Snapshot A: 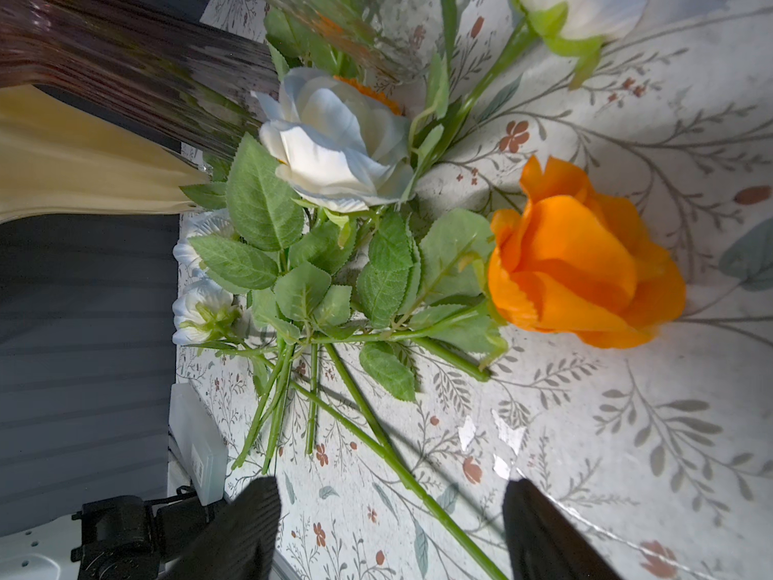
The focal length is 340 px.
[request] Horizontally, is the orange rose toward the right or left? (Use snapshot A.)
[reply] right
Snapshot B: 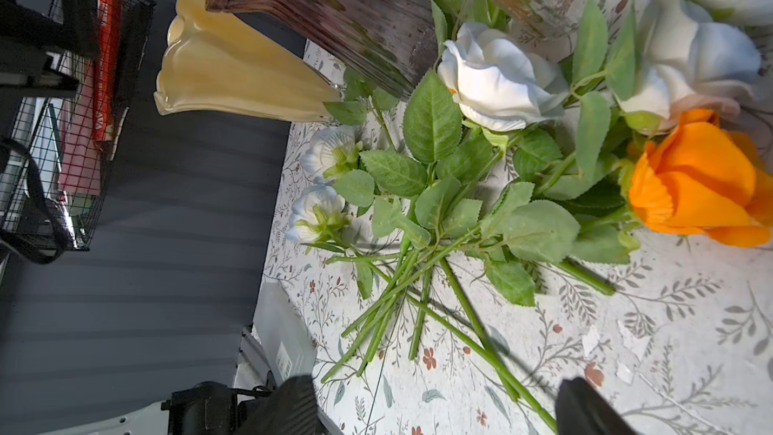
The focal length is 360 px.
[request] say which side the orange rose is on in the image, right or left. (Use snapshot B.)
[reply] right
